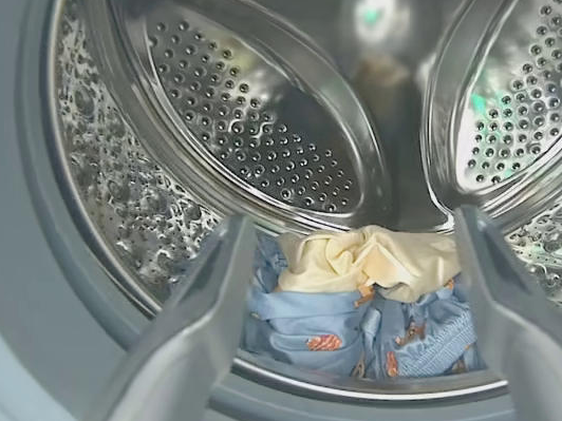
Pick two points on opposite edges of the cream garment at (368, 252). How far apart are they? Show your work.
Physical size ≈ 4.5 cm
Opposite edges: (365, 293), (371, 226)
Apparent size = √((371 − 365)² + (293 − 226)²) = 67 px
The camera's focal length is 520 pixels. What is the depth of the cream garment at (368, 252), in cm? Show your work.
Depth = focal length × physical size ÷ apparent size = 520 × 4.5 ÷ 67 = 34.9 cm
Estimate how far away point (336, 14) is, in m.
0.447
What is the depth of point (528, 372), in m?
0.070
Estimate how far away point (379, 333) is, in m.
0.351
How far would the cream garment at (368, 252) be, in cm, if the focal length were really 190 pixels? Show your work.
Depth = focal length × physical size ÷ apparent size = 190 × 4.5 ÷ 67 = 12.8 cm
